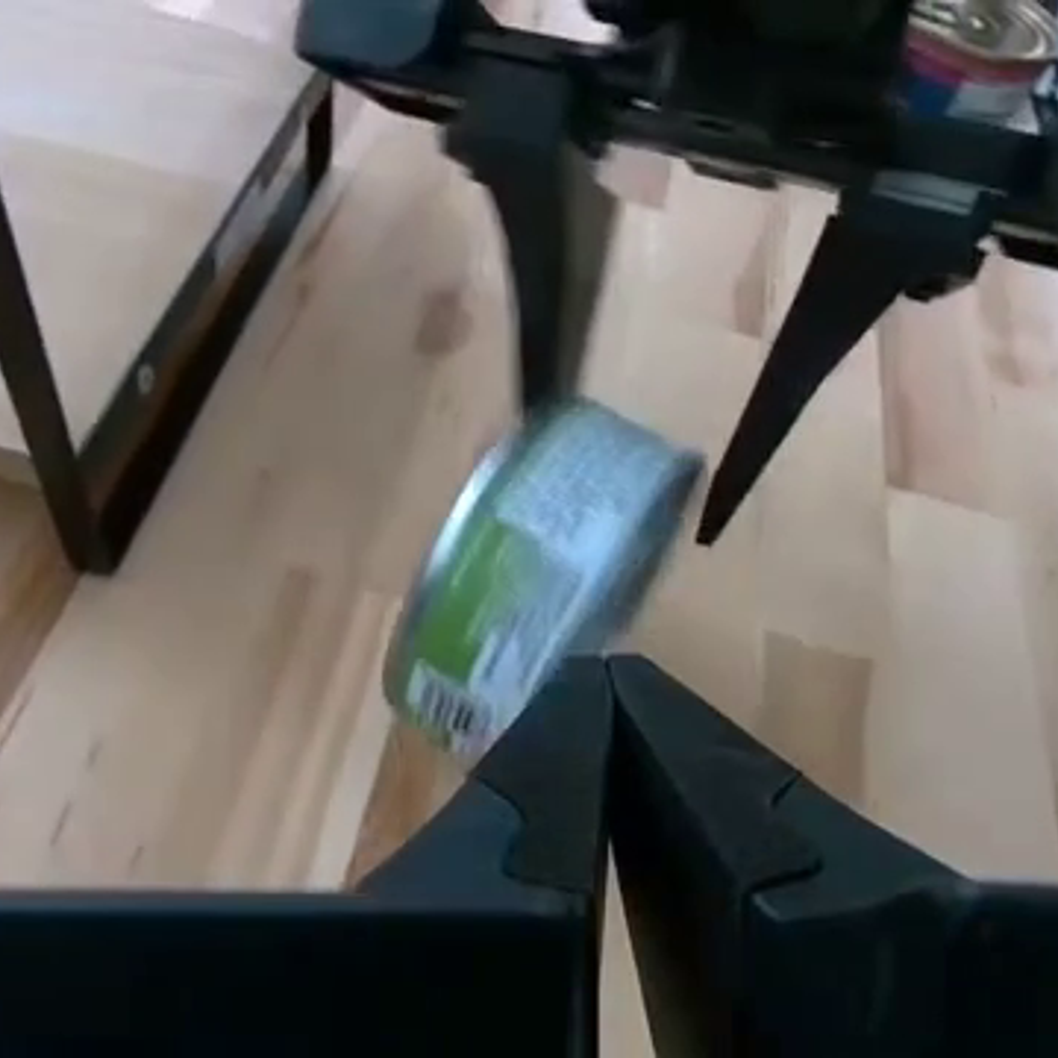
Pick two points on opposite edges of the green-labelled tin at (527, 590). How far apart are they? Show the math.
True span: about 7.2 cm
Edges: (444, 746), (619, 419)
Span in the image = sqrt((619 - 444)^2 + (746 - 419)^2) = 371 px
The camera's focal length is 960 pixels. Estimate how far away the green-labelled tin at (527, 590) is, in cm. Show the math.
Distance = focal length * true span / span in the image = 960 * 7.2 / 371 = 18.6 cm
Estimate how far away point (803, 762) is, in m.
0.245
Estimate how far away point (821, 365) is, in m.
0.185
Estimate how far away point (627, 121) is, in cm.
19.6
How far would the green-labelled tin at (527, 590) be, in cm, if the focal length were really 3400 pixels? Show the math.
Distance = focal length * true span / span in the image = 3400 * 7.2 / 371 = 66.0 cm
